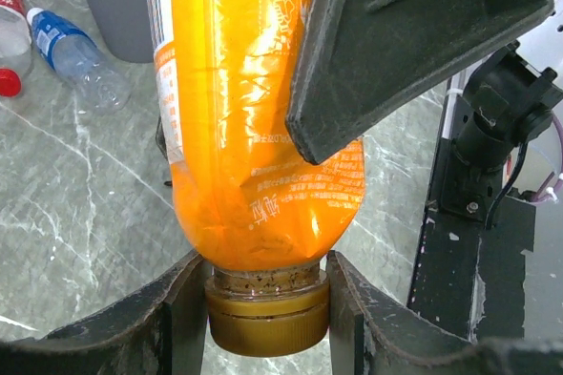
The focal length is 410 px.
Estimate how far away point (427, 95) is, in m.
0.59
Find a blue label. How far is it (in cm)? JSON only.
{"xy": [52, 27], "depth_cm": 52.3}
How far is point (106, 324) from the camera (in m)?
0.08
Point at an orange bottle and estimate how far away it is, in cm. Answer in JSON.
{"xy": [264, 206], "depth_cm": 10.6}
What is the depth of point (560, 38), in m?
0.37
